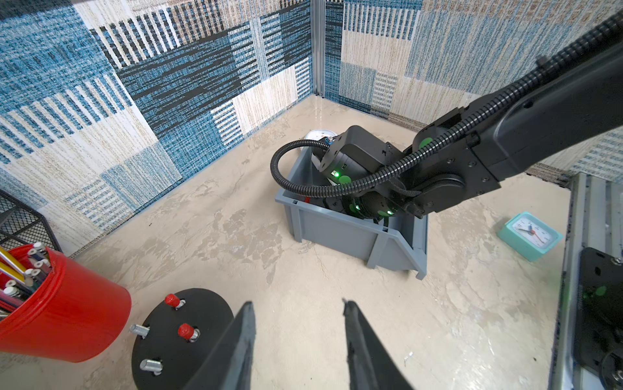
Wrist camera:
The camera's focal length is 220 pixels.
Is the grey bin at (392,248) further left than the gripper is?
no
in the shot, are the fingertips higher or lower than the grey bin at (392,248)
lower
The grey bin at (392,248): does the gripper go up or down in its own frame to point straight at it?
down
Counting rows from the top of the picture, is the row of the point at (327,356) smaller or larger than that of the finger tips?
larger
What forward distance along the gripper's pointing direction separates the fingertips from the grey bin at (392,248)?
~18.7 cm
